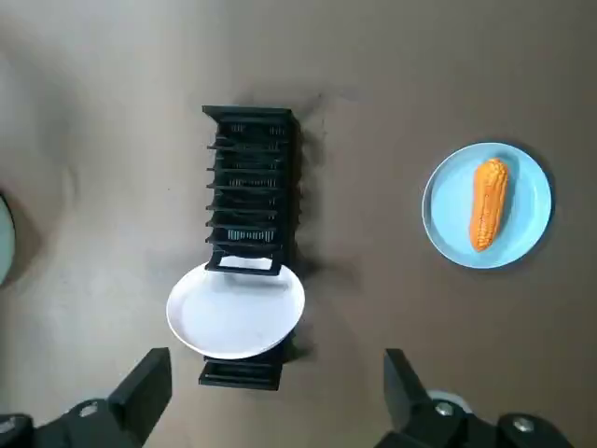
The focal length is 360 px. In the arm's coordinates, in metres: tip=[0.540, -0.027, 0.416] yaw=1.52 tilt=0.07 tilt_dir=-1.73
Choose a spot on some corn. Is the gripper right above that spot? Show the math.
Corn: pixel (488, 203)
Spot straight below the gripper: (312, 231)
Offset right in the picture ~ 0.247 m
Offset up in the picture ~ 0.046 m
Picture right, in the arm's axes = (cos(yaw), sin(yaw)) = (cos(1.52), sin(1.52)) = (0.051, 0.999)
Picture up, in the arm's axes = (-sin(yaw), cos(yaw)) = (-0.999, 0.051)
Move = offset right * picture right + offset up * picture up = 0.247 * (0.051, 0.999) + 0.046 * (-0.999, 0.051) = (-0.033, 0.249) m
Target = tip + move = (0.540, -0.027) + (-0.033, 0.249) = (0.507, 0.222) m
Distance to move = sqrt((-0.033)**2 + 0.249**2) = 0.251 m
Lined up (within 0.02 m)? 0.251 >= 0.02, so no
